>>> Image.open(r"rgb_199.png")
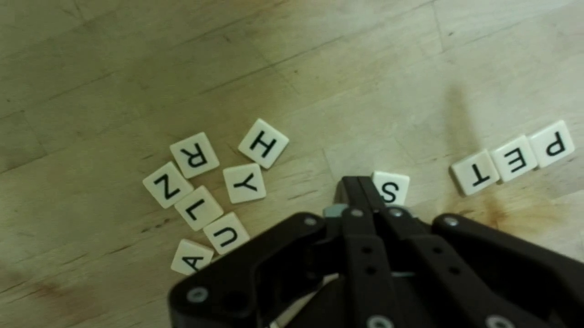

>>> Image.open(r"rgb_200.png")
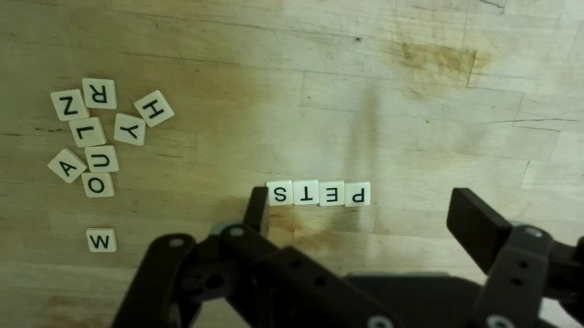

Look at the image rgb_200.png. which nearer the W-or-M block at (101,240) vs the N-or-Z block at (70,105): The N-or-Z block
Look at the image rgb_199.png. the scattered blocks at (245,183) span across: 1.9 cm
